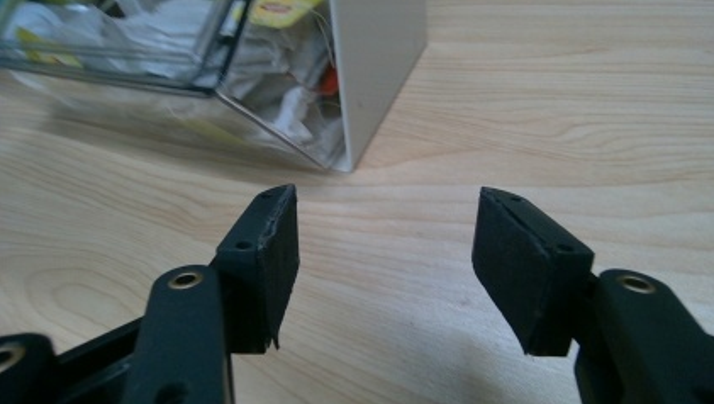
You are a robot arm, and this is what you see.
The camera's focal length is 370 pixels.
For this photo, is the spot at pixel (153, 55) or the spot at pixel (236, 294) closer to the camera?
spot at pixel (236, 294)

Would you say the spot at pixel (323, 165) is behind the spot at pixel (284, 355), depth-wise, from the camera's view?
yes

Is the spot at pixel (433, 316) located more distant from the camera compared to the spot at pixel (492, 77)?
no

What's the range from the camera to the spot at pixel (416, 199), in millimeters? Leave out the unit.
166

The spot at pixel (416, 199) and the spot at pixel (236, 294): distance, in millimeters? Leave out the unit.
109

